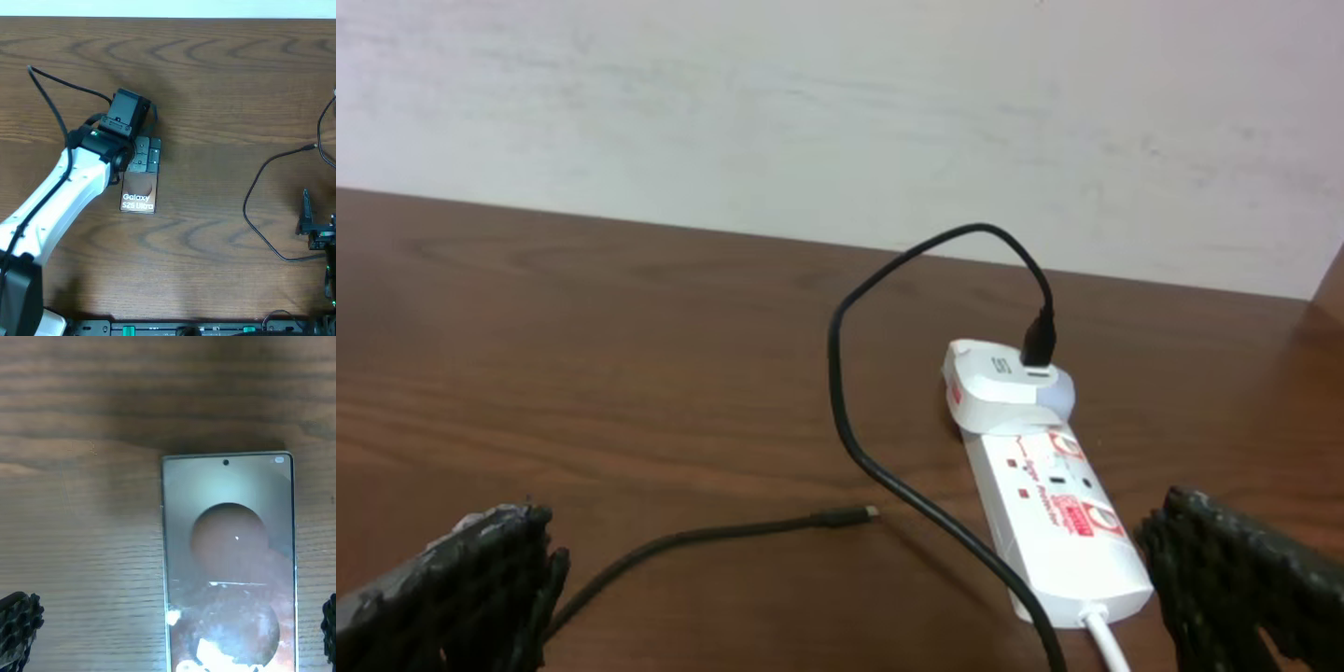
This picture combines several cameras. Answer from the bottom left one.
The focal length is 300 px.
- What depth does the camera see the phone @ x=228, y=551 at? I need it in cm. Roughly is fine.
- 17 cm
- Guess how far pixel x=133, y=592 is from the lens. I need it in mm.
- 192 mm
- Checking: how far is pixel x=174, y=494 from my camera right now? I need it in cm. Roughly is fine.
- 18 cm
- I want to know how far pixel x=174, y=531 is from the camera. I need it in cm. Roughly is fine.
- 18 cm
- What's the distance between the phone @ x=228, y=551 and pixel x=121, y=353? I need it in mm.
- 135 mm
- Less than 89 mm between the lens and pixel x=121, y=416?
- no
